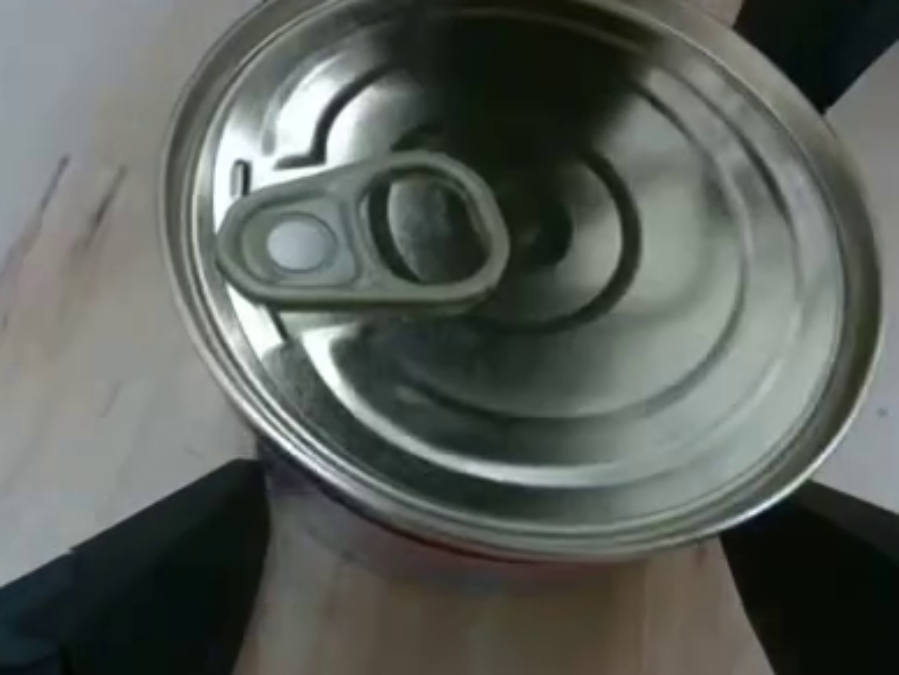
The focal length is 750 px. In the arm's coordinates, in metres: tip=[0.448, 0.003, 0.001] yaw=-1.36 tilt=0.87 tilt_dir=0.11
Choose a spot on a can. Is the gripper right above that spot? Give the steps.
Can: pixel (522, 249)
Where the gripper would land: (503, 490)
Gap right in the image ≈ -0.003 m
Gap up in the image ≈ 0.018 m
Image right, in the arm's axes = (cos(yaw), sin(yaw)) = (cos(-1.36), sin(-1.36)) = (0.209, -0.978)
Image up, in the arm's axes = (-sin(yaw), cos(yaw)) = (0.978, 0.209)
Move = gap right * image right + gap up * image up = -0.003 * (0.209, -0.978) + 0.018 * (0.978, 0.209) = (0.017, 0.007) m
Target = tip + move = (0.448, 0.003) + (0.017, 0.007) = (0.465, 0.010) m
Length of the move = sqrt(0.017^2 + 0.007^2) = 0.018 m
Lined up (within 0.02 m)? 0.018 < 0.02, so yes
